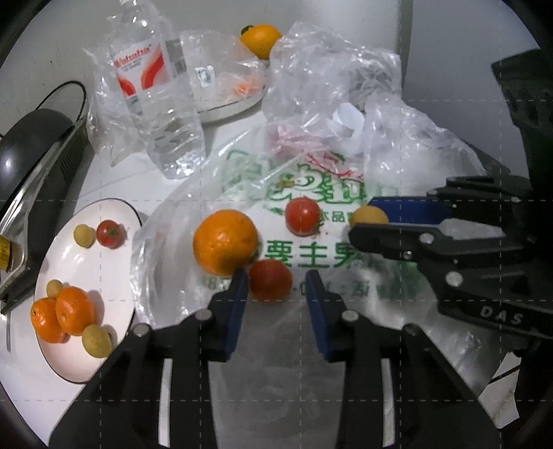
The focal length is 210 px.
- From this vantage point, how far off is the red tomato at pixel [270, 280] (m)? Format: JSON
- {"result_m": 0.121}
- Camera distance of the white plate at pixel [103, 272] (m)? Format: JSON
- {"result_m": 0.143}
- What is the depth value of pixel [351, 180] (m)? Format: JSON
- {"result_m": 0.189}
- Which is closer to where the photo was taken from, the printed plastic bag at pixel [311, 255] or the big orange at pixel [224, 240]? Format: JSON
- {"result": "big orange"}
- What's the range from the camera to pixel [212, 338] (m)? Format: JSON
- {"result_m": 0.069}
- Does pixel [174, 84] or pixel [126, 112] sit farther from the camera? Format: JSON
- {"result": "pixel [126, 112]"}
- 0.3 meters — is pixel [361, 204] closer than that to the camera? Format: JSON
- {"result": true}
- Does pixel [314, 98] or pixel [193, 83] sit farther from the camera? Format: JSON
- {"result": "pixel [193, 83]"}
